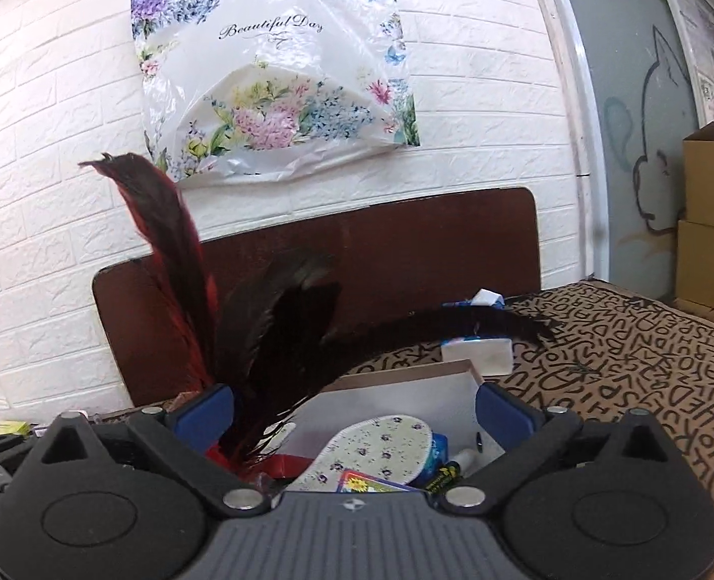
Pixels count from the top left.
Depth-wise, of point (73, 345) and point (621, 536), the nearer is point (621, 536).
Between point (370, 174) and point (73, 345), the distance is 56.8 centimeters.
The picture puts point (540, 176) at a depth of 63.2 centimeters.
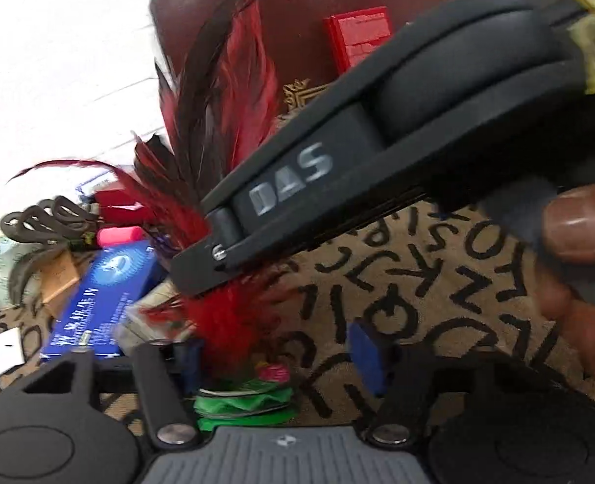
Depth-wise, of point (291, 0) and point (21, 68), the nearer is point (21, 68).
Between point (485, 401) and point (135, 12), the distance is 49.0 centimeters.
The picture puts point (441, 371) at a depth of 8.4 centimeters.
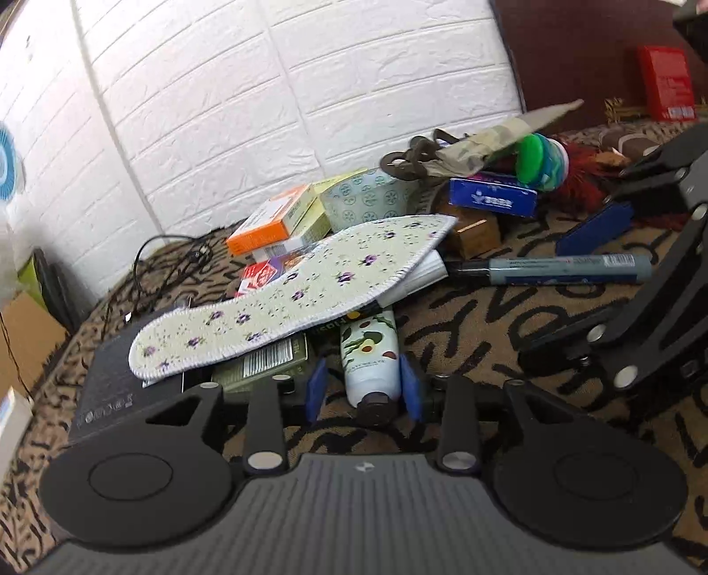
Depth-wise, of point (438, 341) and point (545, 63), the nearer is point (438, 341).
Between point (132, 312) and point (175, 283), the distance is 7.0 centimeters.
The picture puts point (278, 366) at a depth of 13.8 centimeters.
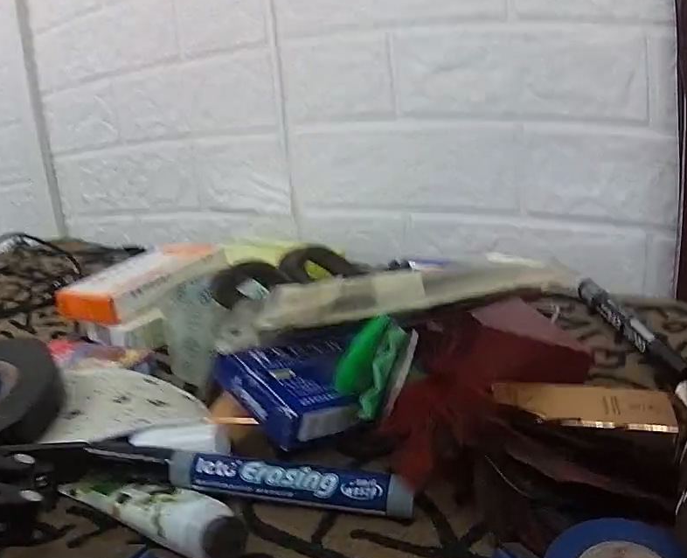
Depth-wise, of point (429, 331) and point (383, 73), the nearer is point (429, 331).
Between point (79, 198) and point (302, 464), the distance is 51.1 centimeters.
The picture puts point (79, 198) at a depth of 63.8 centimeters.
